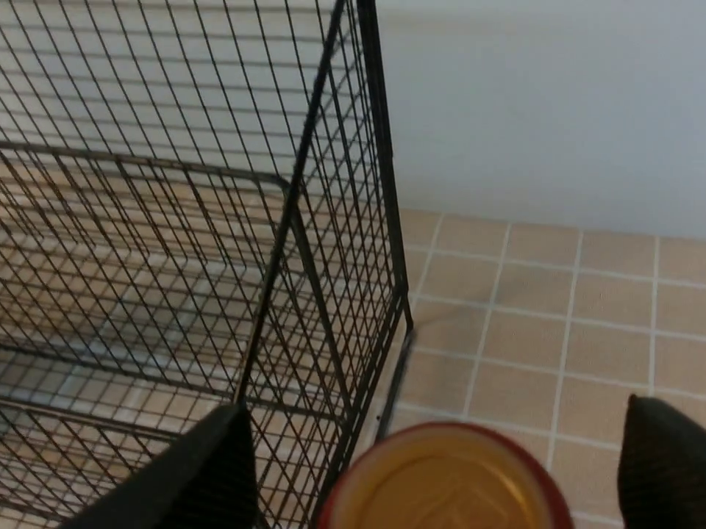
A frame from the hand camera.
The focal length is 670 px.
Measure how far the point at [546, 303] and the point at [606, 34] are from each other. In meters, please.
0.174 m

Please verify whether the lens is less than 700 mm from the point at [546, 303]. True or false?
true

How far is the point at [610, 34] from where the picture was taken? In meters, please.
0.367 m

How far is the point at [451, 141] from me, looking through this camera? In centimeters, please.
46.2 cm

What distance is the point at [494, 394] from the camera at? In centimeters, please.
40.3 cm

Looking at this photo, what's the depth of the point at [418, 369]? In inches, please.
16.6 in

